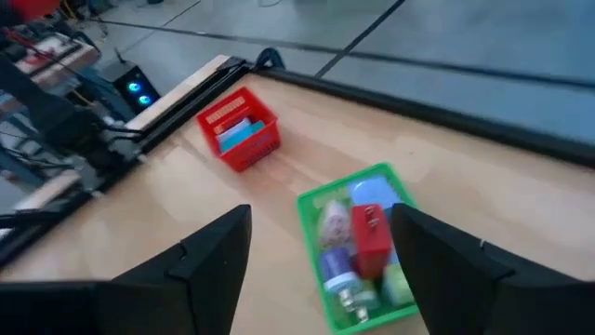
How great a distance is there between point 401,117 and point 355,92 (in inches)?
3.72

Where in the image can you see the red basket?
[244, 130]

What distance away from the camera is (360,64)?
2181mm

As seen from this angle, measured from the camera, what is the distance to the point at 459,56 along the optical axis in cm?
186.6

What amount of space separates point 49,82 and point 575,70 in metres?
2.592

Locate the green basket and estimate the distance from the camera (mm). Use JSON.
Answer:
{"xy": [311, 205], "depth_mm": 344}

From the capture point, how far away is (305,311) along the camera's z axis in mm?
316

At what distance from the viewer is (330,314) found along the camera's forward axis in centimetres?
24.8

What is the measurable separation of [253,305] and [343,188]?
16.7cm

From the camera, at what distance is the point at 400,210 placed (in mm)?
100

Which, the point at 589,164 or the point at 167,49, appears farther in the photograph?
the point at 167,49

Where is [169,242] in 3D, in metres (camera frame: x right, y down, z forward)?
(-0.189, 0.114, 0.449)

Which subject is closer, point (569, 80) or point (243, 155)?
point (243, 155)

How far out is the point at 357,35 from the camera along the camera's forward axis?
246.8 centimetres

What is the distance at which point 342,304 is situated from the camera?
0.842 ft

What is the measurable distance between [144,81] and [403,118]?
244.5cm

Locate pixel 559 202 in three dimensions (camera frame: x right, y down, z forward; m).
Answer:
(0.264, 0.037, 0.300)

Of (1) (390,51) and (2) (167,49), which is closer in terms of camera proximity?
(1) (390,51)

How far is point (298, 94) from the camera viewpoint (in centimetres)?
59.1
